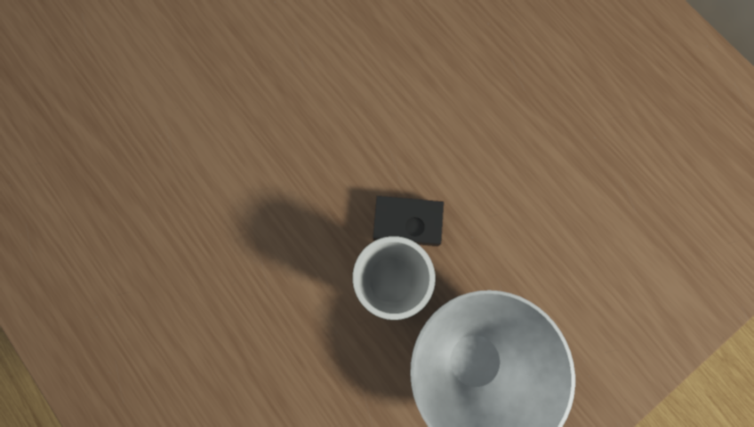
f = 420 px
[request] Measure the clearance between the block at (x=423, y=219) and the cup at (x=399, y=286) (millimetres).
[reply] ~10 millimeters
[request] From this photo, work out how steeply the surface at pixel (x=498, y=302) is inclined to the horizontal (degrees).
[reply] ~62°
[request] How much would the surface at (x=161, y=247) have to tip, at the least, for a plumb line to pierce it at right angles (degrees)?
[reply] ~0°
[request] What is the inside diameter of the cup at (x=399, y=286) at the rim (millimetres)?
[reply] ~59 millimeters
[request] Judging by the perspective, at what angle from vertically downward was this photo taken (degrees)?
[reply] ~10°
